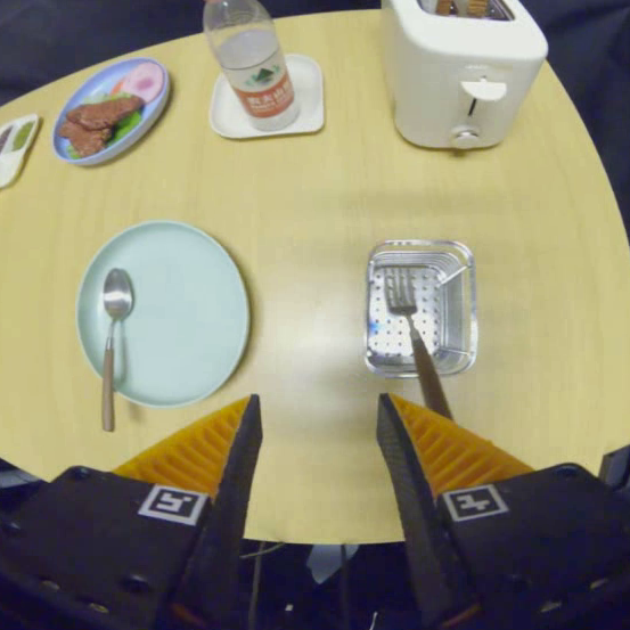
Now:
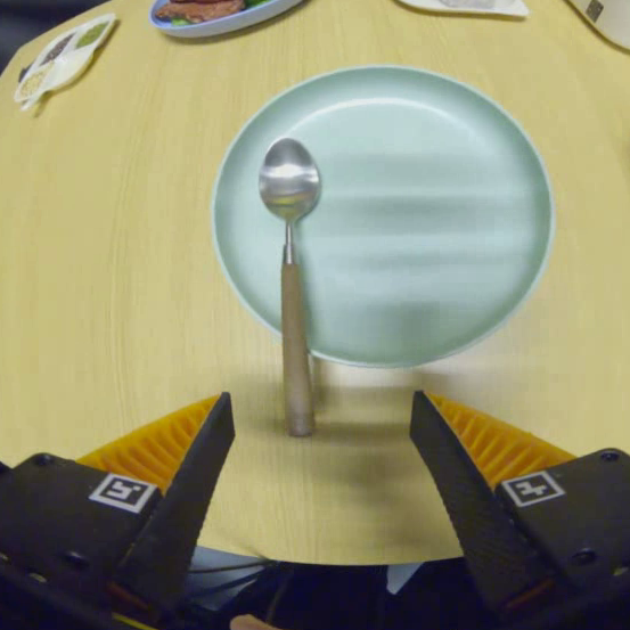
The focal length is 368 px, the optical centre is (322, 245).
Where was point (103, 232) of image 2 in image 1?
[35, 310]
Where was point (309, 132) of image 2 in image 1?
[131, 264]
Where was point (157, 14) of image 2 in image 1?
[59, 132]
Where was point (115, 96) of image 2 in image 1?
[37, 206]
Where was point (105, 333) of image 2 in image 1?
[40, 371]
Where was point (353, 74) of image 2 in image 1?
[149, 225]
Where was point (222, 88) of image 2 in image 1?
[93, 215]
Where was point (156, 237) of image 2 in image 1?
[61, 319]
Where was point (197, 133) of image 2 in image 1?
[79, 251]
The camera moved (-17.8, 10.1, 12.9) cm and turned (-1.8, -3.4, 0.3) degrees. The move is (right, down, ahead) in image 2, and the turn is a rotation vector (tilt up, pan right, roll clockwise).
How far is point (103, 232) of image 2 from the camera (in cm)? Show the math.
Match in image 1: (35, 310)
Lens distortion: too large to triangulate
Depth by eye: about 26.1 cm
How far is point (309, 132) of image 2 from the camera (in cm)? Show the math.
Match in image 1: (131, 264)
Lens distortion: too large to triangulate
Depth by eye: about 24.1 cm
